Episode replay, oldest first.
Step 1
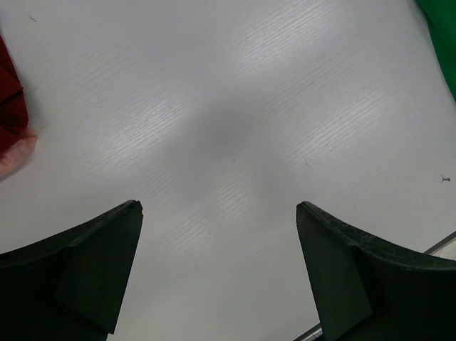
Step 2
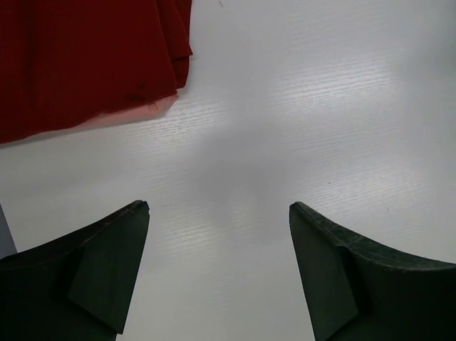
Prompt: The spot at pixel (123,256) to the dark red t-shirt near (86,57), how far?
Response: approx. 19.1 cm

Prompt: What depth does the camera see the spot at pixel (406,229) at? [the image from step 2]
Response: approx. 33.9 cm

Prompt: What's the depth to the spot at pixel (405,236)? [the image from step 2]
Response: approx. 34.0 cm

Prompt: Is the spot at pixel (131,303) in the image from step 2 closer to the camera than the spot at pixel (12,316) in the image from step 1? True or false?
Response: false

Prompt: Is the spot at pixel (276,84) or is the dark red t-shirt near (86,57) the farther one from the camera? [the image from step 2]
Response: the spot at pixel (276,84)

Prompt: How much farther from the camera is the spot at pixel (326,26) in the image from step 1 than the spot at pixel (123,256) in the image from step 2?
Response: 17.1 cm

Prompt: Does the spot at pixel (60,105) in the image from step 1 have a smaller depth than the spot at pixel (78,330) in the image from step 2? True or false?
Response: false

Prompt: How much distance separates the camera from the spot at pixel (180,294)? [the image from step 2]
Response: approx. 32.9 cm

